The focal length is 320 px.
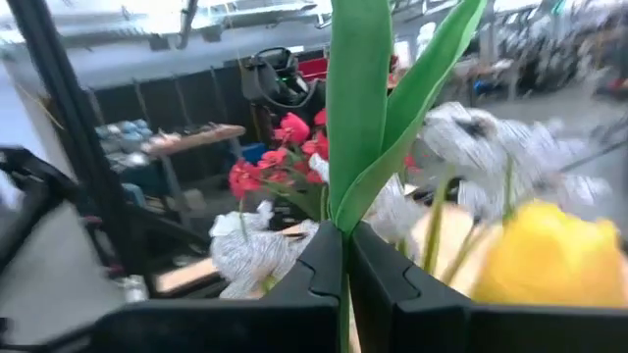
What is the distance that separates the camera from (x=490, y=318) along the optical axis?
3.4 cm

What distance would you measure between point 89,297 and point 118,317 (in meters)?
2.938

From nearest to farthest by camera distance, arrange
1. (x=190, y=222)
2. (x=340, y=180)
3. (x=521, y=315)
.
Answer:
(x=521, y=315), (x=340, y=180), (x=190, y=222)

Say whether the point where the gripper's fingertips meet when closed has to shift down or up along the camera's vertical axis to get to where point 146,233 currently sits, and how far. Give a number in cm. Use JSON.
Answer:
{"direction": "down", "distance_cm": 7.9}

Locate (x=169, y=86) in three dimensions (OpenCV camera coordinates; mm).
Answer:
(-1972, -1227, 4240)

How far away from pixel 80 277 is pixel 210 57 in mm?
3122

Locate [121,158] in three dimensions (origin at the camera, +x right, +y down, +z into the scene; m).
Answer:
(-1.434, -0.144, 2.318)

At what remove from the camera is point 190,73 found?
431.7 centimetres

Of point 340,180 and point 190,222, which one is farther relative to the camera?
point 190,222

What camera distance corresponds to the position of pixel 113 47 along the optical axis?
4.033 meters

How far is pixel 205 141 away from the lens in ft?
8.339

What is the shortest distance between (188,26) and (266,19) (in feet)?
3.545

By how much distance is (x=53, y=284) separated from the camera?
2.595 meters

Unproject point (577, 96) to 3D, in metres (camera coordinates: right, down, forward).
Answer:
(3.371, -1.048, 4.036)

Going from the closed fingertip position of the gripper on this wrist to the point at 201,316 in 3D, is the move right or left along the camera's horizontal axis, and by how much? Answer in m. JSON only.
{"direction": "left", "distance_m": 0.023}

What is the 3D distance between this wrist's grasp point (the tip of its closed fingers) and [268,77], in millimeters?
485

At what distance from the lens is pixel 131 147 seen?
7.603ft

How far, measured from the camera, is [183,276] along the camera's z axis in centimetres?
71.8

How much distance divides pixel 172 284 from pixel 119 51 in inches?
175.27

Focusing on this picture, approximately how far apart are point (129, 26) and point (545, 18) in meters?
5.401

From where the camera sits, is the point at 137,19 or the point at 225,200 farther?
the point at 137,19

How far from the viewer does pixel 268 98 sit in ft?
1.780

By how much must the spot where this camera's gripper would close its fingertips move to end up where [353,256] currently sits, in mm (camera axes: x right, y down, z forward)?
(0, 3, -22)

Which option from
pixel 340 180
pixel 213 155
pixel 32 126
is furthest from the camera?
pixel 32 126

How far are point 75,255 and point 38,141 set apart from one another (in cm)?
204.0

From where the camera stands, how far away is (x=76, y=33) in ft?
12.716
